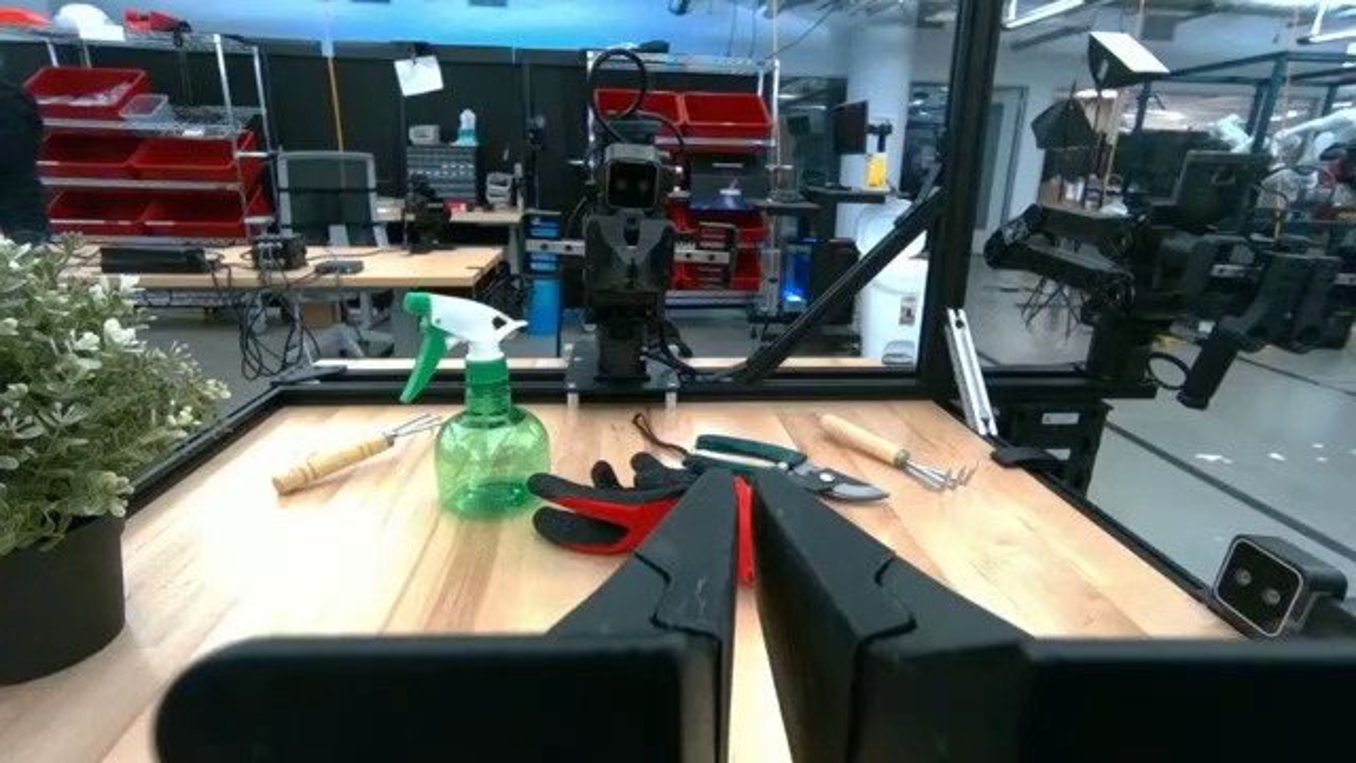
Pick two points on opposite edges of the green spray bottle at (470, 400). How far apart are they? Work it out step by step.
True size ≈ 16.1 cm
Edge pixels: (449, 298), (495, 516)
Apparent size = sqrt((495 - 449)^2 + (516 - 298)^2) = 223 px
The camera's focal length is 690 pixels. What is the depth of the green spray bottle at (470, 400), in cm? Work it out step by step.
Depth = focal length * true size / apparent size = 690 * 16.1 / 223 = 49.8 cm
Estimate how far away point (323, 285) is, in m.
1.92
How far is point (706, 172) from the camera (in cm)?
472.0
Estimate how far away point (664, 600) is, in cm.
6.5
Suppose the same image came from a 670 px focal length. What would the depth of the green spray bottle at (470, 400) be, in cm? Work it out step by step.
Depth = focal length * true size / apparent size = 670 * 16.1 / 223 = 48.4 cm
